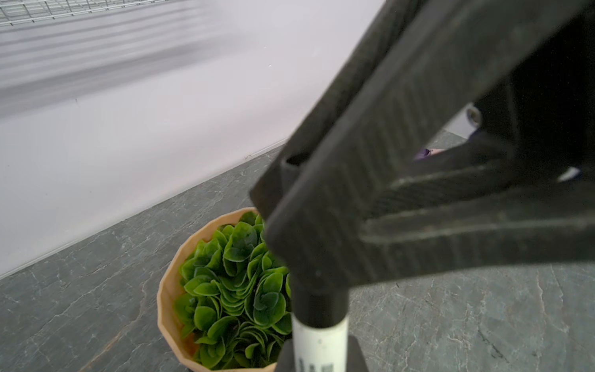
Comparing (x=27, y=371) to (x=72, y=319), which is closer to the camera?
(x=27, y=371)

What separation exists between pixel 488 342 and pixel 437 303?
0.057 m

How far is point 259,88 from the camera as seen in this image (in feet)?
1.704

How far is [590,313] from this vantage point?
0.900ft

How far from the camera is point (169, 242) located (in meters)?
0.397

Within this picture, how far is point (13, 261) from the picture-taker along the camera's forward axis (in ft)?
1.285

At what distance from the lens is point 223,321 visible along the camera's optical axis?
0.632ft

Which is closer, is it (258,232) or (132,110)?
(258,232)

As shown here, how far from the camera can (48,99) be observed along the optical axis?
356 mm

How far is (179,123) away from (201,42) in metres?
0.121

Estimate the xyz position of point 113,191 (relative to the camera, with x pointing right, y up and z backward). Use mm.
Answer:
(-284, -10, -436)

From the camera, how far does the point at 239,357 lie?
19.6cm

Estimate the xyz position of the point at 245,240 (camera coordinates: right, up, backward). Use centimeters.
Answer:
(-4.3, -4.4, -23.0)

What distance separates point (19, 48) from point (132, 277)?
27.1cm

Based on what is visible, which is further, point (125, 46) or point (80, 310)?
point (125, 46)

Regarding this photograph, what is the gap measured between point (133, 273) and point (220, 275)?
21.6 cm

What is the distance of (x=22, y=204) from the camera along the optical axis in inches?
14.91
